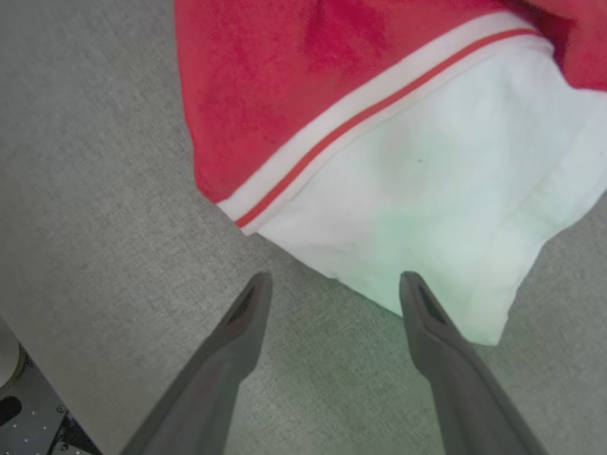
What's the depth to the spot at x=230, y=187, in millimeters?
Looks like 140 mm.
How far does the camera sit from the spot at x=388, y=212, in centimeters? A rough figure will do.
Roughly 14 cm from the viewpoint.
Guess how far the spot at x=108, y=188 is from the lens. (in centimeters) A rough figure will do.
I'd estimate 15 cm.
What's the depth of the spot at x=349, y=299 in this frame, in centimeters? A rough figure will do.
16 cm, roughly.
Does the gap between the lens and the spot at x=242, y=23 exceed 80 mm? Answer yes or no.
yes
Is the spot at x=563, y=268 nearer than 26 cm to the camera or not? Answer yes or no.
yes
